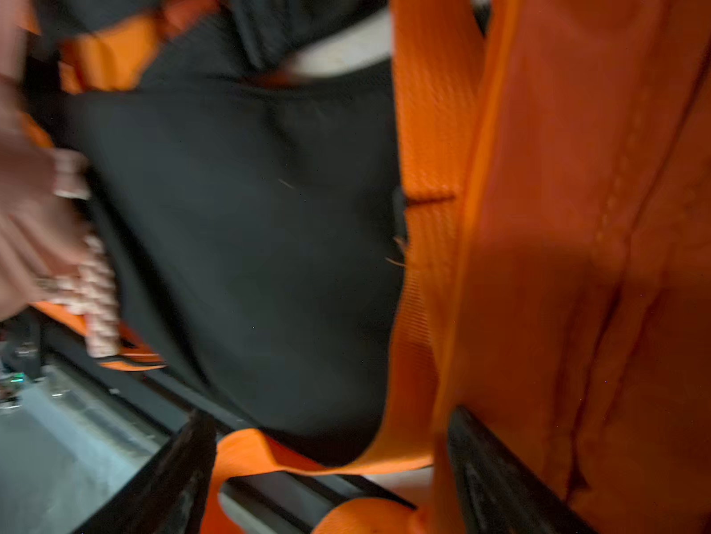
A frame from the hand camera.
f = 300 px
Tell me whether point <231, 463> is closer to the camera than point <333, 189>. (yes/no)
no

Can you tell how far point <553, 74> is from the camera in cm?
Maybe 7.7 centimeters.

the depth at point <397, 52> in cm?
Estimated at 8.5 centimeters.

Compute the depth of point <105, 46> in camera coordinates. In cm, please.
Estimated at 11.7 centimeters.

